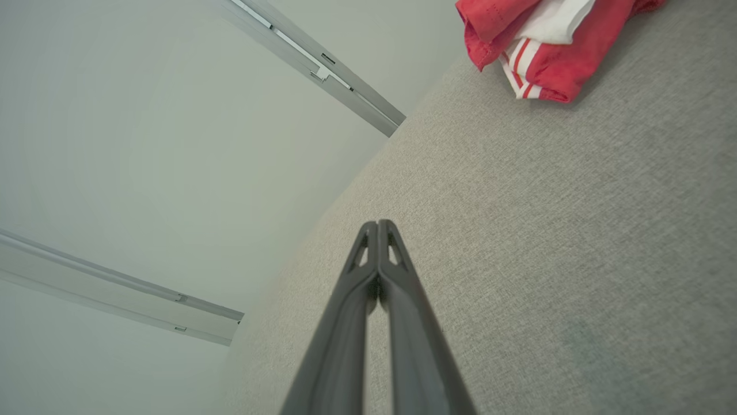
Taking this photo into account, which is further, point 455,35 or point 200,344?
point 200,344

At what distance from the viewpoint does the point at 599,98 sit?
0.591ft

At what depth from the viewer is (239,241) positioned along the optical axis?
3.162 ft

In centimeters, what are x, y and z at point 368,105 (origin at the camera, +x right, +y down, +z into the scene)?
(0.4, -26.0, 73.1)

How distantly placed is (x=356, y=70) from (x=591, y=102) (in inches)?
23.18

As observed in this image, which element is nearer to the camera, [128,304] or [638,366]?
[638,366]

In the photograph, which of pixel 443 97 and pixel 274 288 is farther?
pixel 274 288

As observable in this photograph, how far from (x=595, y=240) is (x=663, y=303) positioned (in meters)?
0.040

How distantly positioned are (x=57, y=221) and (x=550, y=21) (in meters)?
1.286

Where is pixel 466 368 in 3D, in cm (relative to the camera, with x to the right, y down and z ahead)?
(6.2, 10.1, 17.4)

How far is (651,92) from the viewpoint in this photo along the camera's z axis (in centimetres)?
15.6

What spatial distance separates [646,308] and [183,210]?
1.020m

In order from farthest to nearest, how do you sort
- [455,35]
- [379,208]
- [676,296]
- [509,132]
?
[455,35], [379,208], [509,132], [676,296]

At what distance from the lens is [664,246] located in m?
0.124

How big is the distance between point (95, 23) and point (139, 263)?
2.464ft

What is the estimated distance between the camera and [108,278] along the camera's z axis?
98.9 cm

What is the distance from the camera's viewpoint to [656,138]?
145 millimetres

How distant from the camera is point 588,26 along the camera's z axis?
6.65 inches

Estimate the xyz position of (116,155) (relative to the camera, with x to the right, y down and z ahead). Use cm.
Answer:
(-67.7, -13.5, 74.6)

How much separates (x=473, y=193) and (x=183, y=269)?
111.4 centimetres

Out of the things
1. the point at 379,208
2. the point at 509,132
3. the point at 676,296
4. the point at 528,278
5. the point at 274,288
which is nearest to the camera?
the point at 676,296

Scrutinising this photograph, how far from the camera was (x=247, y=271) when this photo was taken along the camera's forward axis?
3.453ft

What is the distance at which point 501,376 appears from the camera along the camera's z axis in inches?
6.20
